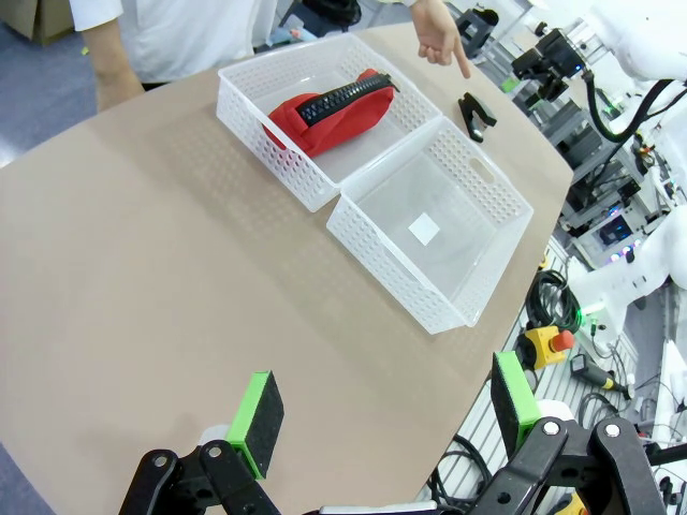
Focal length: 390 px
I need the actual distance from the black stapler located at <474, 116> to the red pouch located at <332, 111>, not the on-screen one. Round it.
44 centimetres.
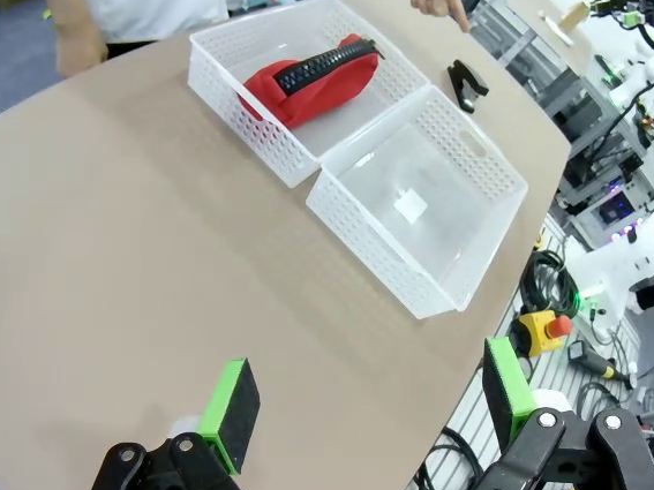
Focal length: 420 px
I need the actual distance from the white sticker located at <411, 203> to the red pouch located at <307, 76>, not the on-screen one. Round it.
22 centimetres.
